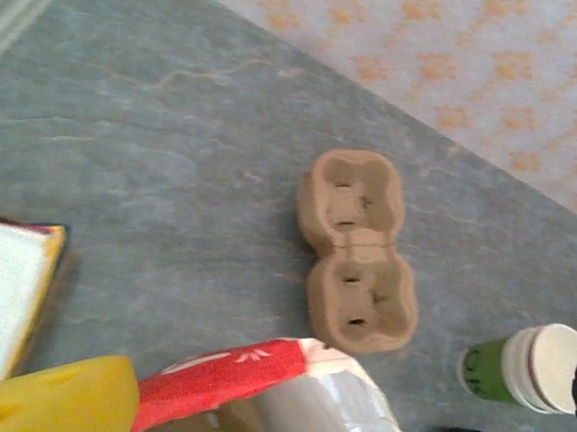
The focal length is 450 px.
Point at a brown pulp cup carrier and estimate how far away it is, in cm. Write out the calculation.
Position in the image: (360, 284)
Edges: (345, 150), (368, 351)
Size in pixels = √((368 − 345)² + (351 − 150)²) = 202 px
Physical size ≈ 21.2 cm
Distance from the camera = focal length × physical size ÷ size in pixels = 450 × 21.2 ÷ 202 = 47.2 cm
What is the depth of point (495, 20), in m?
0.519
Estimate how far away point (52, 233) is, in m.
0.368
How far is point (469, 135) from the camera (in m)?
0.689
